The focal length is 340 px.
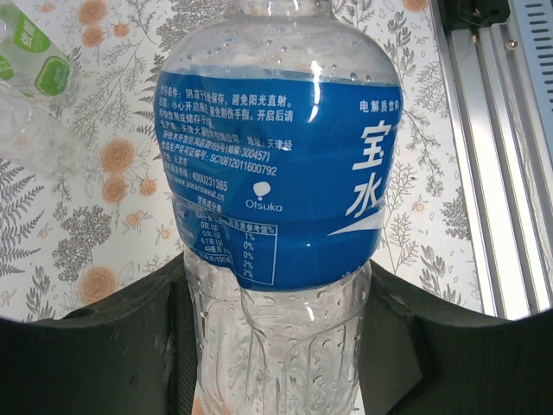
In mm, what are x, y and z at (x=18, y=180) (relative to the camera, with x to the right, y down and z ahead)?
(-298, -33, 392)

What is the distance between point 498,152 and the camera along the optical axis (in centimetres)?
34.5

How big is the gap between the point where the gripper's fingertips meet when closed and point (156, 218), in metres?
0.249

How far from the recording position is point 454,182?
34.2 centimetres

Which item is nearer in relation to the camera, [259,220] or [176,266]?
[259,220]

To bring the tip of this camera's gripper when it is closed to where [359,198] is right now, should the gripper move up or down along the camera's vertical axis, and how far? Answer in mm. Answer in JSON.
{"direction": "up", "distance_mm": 21}

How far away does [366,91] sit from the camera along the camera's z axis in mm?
63

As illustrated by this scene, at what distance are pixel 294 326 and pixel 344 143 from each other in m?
0.045

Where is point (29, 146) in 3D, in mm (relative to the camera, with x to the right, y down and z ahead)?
(-236, -60, 325)

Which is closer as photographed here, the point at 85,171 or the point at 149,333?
the point at 149,333

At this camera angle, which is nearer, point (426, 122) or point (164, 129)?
point (164, 129)

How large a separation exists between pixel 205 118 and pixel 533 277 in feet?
1.198

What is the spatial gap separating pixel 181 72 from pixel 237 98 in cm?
1.6

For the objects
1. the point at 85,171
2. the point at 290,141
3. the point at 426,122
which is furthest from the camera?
the point at 85,171

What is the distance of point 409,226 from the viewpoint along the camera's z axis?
13.20 inches

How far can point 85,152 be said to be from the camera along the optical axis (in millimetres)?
388

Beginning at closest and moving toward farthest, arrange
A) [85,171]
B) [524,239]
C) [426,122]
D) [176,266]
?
[176,266] → [524,239] → [426,122] → [85,171]

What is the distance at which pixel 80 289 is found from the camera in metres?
0.353

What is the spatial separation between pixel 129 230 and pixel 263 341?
12.46 inches

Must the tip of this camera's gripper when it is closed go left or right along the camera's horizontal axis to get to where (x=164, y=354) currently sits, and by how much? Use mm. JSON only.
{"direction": "left", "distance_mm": 31}

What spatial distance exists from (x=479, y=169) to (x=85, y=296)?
1.401 feet

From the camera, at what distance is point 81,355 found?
0.054 metres

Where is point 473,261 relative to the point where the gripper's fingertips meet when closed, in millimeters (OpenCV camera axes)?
(190, 32, 172)

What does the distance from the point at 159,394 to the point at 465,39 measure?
1.486 ft

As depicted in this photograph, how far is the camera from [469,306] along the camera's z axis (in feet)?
1.021

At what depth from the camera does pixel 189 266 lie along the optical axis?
101mm

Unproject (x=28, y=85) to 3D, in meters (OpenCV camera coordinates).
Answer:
(-0.264, -0.133, 0.362)
